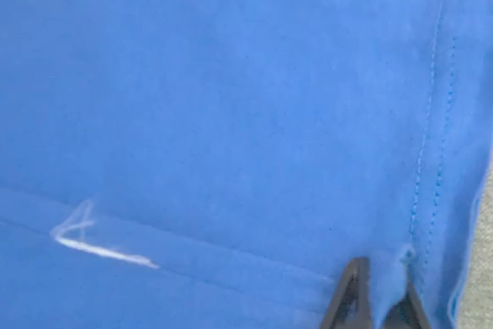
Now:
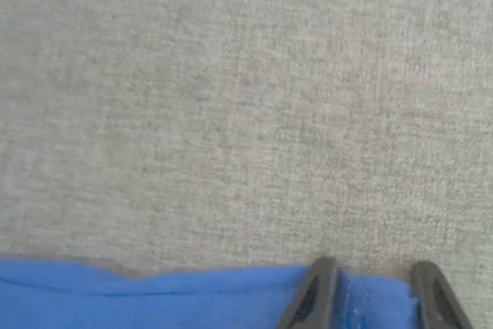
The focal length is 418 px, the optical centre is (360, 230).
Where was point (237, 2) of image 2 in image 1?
out of view
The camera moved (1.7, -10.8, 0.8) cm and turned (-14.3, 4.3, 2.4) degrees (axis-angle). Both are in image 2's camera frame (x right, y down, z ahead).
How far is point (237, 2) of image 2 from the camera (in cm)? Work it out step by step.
Same point in image 1: out of view, so can't triangulate
Depth ≈ 10.1 cm
